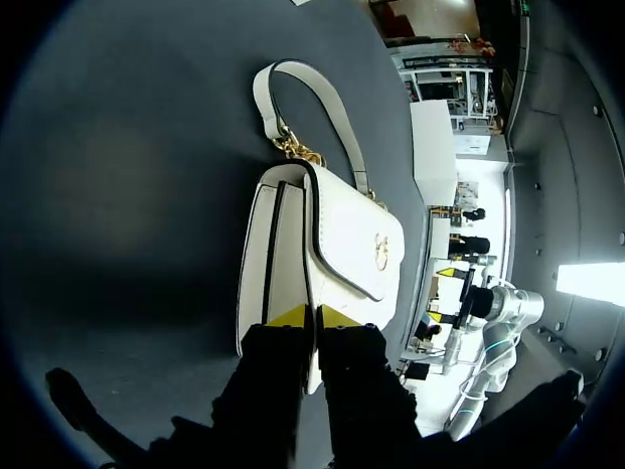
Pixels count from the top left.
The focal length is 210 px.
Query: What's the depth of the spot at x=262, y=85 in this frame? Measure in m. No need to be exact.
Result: 0.11 m, roughly.
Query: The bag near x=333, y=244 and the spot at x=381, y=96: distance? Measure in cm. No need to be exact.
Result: Looks like 40 cm.
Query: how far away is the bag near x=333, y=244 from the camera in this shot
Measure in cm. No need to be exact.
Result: Roughly 12 cm from the viewpoint.
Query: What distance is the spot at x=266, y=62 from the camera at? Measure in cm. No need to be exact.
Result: Looks like 13 cm.
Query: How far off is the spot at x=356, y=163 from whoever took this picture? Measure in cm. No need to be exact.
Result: Somewhere near 25 cm.
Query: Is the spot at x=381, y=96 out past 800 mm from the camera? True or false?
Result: False
